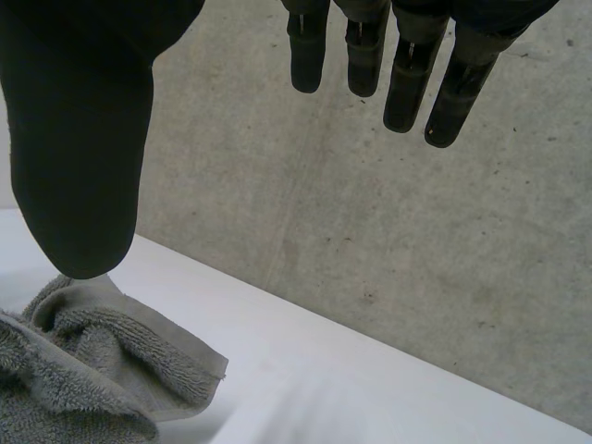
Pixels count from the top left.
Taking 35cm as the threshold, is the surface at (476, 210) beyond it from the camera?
Yes.
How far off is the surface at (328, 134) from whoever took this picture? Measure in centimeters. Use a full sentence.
Measured from the camera, the surface at (328, 134) is 71.1cm away.
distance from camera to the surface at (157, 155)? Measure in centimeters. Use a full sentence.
In this image, the depth of the surface at (157, 155) is roughly 83.9cm.
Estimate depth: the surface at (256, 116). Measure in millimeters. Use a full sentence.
From where the picture was taken, the surface at (256, 116) is about 755mm away.
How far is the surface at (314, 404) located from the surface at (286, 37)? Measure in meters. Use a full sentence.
A string stretched from the surface at (314, 404) to the surface at (286, 37) would measure 0.655m.
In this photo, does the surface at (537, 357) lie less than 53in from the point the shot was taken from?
Yes.
